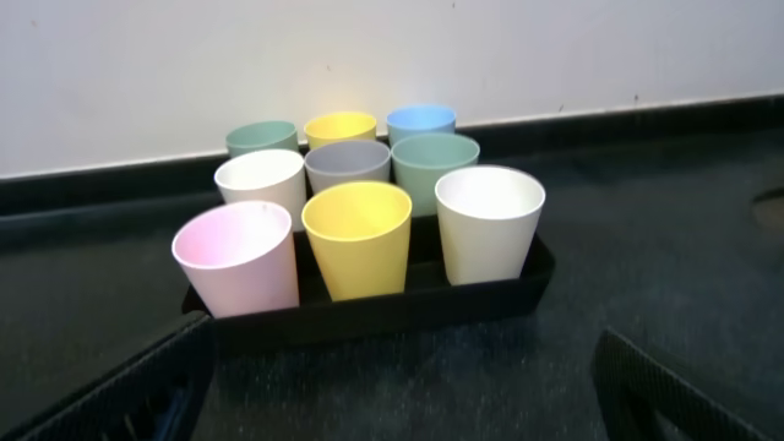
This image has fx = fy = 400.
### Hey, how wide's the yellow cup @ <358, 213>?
roughly 66 mm

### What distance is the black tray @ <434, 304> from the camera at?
I'd say 274 mm.

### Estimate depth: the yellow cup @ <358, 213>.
The yellow cup @ <358, 213> sits about 310 mm away.

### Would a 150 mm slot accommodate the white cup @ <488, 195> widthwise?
yes

